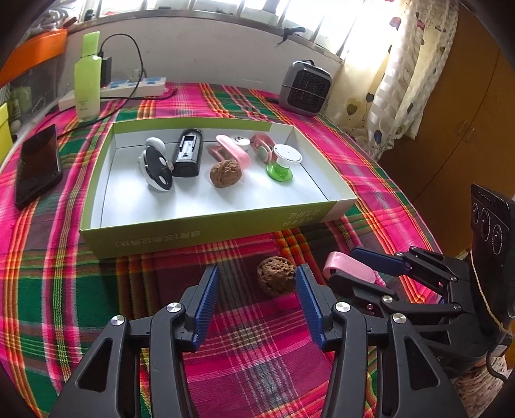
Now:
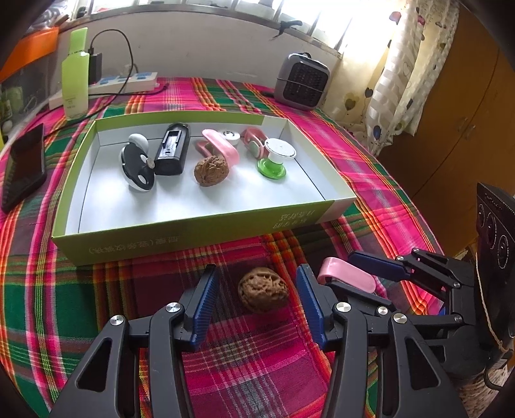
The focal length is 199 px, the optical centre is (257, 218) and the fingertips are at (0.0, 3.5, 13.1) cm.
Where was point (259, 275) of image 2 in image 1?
[277, 259]
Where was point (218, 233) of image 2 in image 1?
[233, 229]
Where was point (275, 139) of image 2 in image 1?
[282, 145]
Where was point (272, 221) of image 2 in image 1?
[281, 219]
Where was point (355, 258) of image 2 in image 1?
[357, 253]
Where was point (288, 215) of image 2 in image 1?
[296, 214]
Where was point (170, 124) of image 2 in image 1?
[184, 129]
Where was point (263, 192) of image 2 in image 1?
[272, 193]
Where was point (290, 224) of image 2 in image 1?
[297, 222]
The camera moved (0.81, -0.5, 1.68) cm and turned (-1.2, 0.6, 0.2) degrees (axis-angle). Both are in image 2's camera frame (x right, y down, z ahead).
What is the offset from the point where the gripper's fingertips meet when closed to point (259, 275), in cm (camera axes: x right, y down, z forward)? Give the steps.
Match in image 1: (277, 259)
Lens distortion: too large to triangulate
Estimated depth ≈ 11.2 cm
Right of the camera = (x − centre x) × depth ÷ focal length = (259 − 257) × 11.2 ÷ 199 = 0.1 cm
Down from the camera = (y − centre y) × depth ÷ focal length = (275 − 218) × 11.2 ÷ 199 = 3.2 cm
From the fingertips = (right, down, depth) − fingertips = (0.1, 3.2, 11.2) − (0.0, 3.5, 13.1) = (0.1, -0.3, -1.9) cm
Would the fingertips close on that exact spot? yes
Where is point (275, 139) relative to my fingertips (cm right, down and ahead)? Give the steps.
Match in image 1: (282, 145)
Lens distortion: small
Corrected for the turn = (282, 145) rotated by (1.2, -0.6, -0.2) degrees = (280, 140)
Parallax in x = 280 − 275 = 5 px, too small to triangulate
Estimated depth ≈ 19.7 cm
Right of the camera ≈ 1.9 cm
Down from the camera ≈ -8.4 cm
From the fingertips = (right, down, depth) − fingertips = (1.9, -8.4, 19.7) − (0.0, 3.5, 13.1) = (1.9, -11.9, 6.6) cm
Would the fingertips close on that exact spot? no
